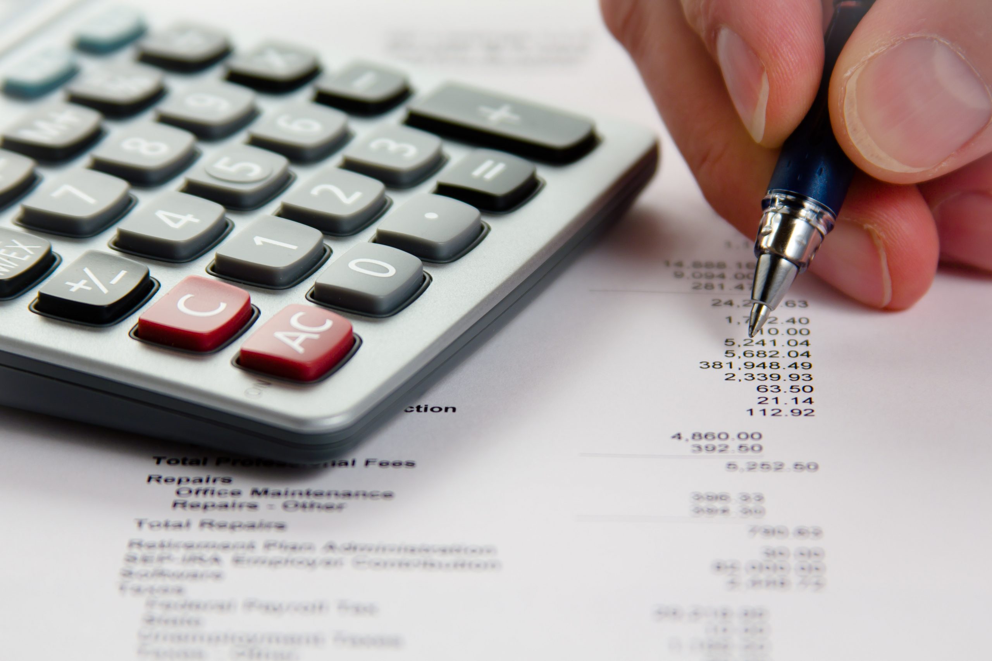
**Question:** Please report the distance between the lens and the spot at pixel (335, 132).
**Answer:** It's roughly 0.211m from the lens.

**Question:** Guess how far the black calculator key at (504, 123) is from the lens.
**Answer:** I'd say 0.214m.

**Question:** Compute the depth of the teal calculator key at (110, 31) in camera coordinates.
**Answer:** 0.236m or so.

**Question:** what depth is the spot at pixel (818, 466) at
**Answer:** About 0.175m from the camera.

